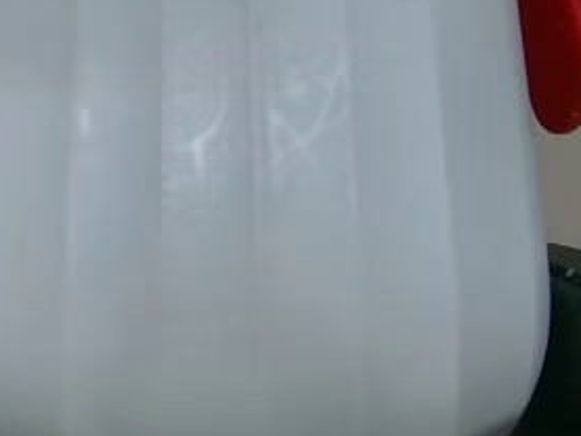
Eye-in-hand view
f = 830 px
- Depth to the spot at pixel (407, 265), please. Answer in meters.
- 0.070 meters
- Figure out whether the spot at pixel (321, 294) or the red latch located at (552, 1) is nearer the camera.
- the spot at pixel (321, 294)
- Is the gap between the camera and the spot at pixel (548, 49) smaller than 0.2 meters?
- yes
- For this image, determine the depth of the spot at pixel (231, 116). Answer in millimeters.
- 72 millimeters
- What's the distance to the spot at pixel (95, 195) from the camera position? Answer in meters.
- 0.069 meters
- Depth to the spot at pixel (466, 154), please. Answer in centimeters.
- 7.4 centimeters
